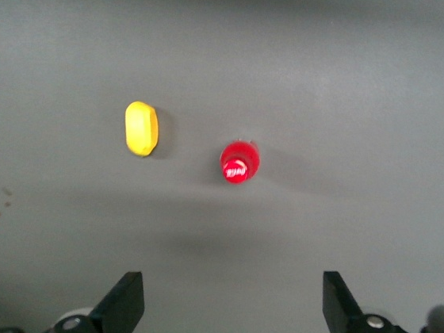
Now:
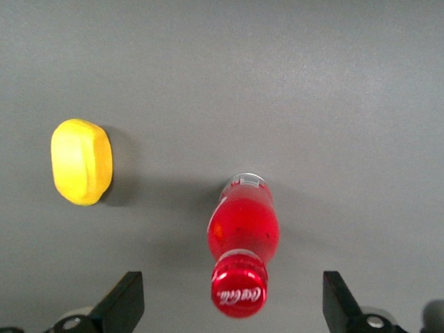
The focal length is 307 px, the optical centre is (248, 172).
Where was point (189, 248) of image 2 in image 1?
[206, 186]
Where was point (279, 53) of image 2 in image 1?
[264, 60]
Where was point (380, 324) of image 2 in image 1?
on the gripper
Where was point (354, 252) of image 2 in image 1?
[314, 190]
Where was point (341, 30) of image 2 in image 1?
[302, 46]
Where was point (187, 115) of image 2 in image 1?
[206, 100]
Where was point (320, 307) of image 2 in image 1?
[292, 227]
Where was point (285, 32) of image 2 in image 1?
[267, 47]
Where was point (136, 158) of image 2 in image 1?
[173, 127]
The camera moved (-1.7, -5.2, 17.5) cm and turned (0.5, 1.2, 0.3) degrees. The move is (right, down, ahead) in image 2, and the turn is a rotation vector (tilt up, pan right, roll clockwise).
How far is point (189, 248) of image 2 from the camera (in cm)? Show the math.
Match in image 1: (206, 186)
Lens distortion: small
Corrected for the turn = (206, 186) rotated by (-0.5, -1.2, -0.3) degrees = (199, 189)
Disparity in y = 189 − 248 = -59 px
Pixels from centre = 189 − 172 = 17 px
Depth = (focal length × move down − pixels from centre × move ahead) ÷ disparity = (307 × (-5.2) − 17 × 17.5) ÷ (-59) = (-1596.4 − 297.5) ÷ (-59) = -1893.9 ÷ (-59) = 32.1 cm
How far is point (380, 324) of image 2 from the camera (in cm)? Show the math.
Match in image 1: it moves with the camera, so can't triangulate
Depth ≈ 9.2 cm
